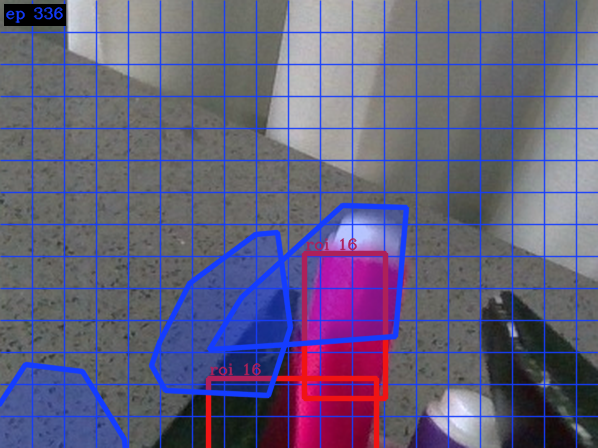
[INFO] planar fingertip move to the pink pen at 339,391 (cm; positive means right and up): [-0.6, -1.3]
